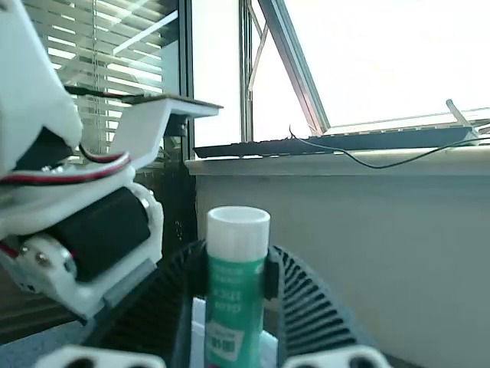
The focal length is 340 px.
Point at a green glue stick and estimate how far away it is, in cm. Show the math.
Pixel: (237, 243)
Opposite edges: (208, 286), (262, 288)
Apparent span = sqrt((262 - 208)**2 + (288 - 286)**2) = 54 px
True span ~ 1.8 cm
Depth = focal length * true span / apparent span = 340 * 1.8 / 54 = 11.3 cm
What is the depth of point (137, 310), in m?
0.09
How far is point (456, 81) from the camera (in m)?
0.69
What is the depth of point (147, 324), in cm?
8.5
